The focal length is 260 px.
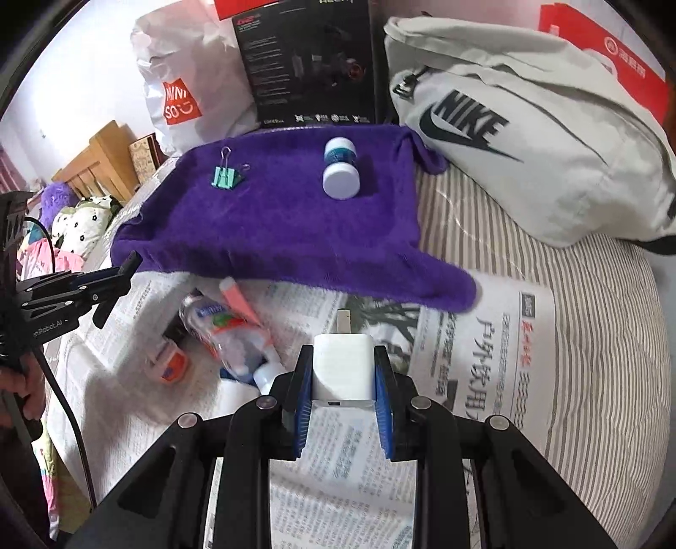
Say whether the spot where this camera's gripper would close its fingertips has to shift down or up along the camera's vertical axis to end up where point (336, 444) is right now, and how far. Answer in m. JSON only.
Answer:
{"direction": "down", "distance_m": 0.062}

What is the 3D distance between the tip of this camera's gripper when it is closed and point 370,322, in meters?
0.061

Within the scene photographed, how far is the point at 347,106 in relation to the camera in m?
0.325

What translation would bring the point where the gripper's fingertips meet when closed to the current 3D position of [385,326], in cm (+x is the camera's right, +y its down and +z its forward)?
(2.8, -0.9, 5.4)

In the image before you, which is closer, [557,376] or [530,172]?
[557,376]

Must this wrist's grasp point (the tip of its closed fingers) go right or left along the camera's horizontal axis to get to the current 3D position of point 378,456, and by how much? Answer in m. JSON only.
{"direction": "right", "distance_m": 0.021}

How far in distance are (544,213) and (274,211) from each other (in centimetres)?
26.9

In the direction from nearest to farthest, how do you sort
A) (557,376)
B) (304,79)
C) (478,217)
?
(557,376), (478,217), (304,79)

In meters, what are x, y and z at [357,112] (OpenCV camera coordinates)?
(0.020, -0.267, 0.330)

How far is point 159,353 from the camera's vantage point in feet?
0.530

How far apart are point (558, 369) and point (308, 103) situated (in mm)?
460

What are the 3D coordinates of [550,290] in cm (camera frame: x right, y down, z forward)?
(17.2, 0.3, 16.6)

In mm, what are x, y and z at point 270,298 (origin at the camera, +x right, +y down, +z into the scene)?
(-60, 9, 206)

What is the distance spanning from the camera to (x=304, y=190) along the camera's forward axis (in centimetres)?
26.8

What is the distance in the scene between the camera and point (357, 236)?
0.224 m

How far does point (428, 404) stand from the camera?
72 millimetres

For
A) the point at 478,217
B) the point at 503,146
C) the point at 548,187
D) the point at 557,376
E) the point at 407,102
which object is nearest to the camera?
the point at 557,376

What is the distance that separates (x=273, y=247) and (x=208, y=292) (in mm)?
87

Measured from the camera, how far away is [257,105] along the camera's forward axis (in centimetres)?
35.0

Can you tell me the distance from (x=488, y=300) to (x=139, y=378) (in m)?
0.305

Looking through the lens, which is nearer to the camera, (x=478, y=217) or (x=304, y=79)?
(x=478, y=217)

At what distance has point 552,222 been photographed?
7.12 inches

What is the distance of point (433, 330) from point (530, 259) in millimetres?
130

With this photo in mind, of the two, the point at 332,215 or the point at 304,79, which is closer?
the point at 332,215

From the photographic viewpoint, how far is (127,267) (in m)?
0.171

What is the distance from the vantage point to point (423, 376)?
0.161 metres

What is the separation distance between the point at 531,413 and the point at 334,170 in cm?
26.0
